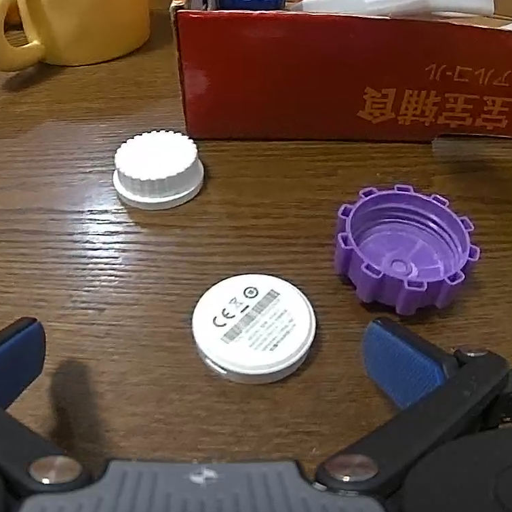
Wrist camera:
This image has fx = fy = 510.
**Because of the white screw cap at pixel x=160, y=171, which side of the frame is the risky lane, left or right?**
left

**Hauling the purple cap at pixel x=405, y=251 over to the white screw cap at pixel x=160, y=171, which side of the purple cap at pixel x=405, y=251 is the trailing side, left or right?**
right

**Which side of the frame, right or left, is free of the purple cap at pixel x=405, y=251?**
left

